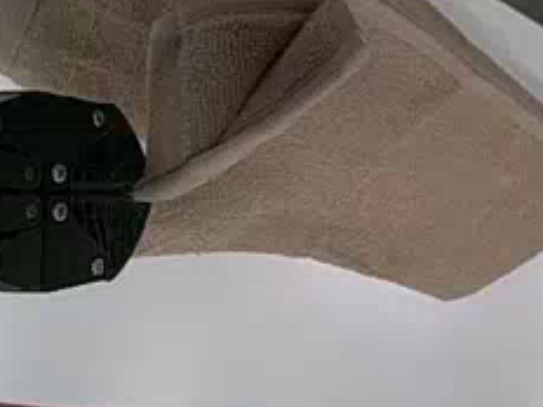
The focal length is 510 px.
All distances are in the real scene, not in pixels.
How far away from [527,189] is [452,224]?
0.06 metres

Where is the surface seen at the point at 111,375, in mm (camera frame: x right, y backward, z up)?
(-166, -557, -180)

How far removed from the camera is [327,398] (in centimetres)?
63.1

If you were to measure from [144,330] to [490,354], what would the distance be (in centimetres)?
38.3

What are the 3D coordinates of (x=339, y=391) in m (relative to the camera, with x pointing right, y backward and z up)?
(0.084, -0.619, -0.228)

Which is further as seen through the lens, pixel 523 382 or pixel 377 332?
pixel 523 382

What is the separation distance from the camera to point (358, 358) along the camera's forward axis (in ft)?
1.84

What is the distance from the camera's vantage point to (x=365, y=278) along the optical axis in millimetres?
458

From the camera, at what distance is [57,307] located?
46.6cm

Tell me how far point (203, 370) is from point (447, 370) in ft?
0.94

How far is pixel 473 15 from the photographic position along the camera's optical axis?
284 mm

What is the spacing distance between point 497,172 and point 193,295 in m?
0.28

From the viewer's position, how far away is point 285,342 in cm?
52.9

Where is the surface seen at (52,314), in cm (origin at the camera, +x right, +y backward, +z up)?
(-19.2, -47.3, -9.7)

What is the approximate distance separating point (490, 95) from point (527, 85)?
0.202 ft

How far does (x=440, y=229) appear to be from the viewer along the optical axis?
1.204 feet

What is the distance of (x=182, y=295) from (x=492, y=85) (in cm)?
31.2

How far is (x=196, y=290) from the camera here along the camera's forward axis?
459 millimetres

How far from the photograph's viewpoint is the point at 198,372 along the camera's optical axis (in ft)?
1.85
